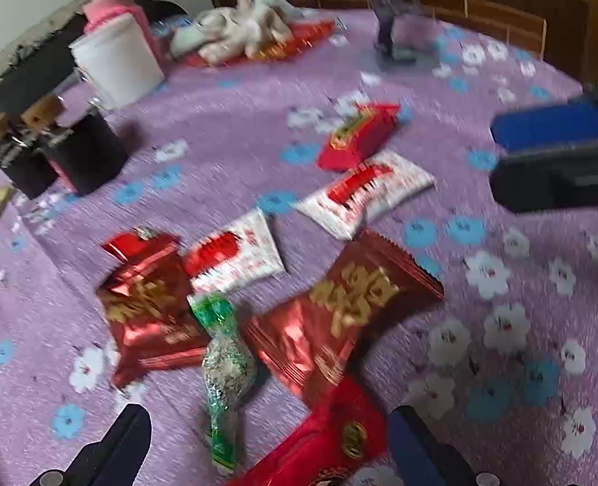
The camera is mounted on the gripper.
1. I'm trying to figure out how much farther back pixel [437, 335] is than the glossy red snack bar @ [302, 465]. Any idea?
0.039 metres
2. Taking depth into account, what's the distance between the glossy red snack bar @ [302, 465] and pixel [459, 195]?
0.158 metres
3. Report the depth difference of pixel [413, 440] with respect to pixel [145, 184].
-0.150 metres
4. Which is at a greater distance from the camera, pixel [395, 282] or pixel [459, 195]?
pixel [459, 195]
